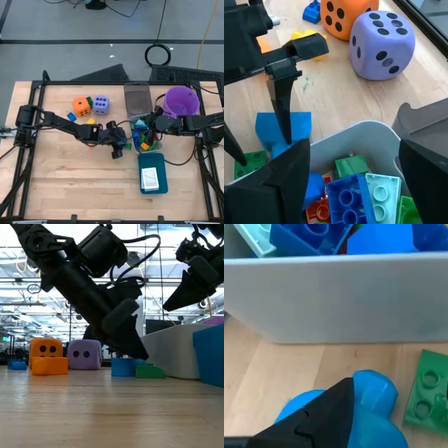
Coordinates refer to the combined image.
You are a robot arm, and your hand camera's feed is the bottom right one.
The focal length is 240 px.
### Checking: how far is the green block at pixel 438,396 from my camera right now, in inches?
4.3 inches from the camera.

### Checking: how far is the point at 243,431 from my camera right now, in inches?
5.2 inches from the camera.

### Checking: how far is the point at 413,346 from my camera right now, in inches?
5.0 inches from the camera.

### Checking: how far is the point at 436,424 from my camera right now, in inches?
4.2 inches from the camera.

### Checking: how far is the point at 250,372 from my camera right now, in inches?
5.6 inches from the camera.

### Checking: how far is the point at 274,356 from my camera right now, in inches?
5.6 inches from the camera.

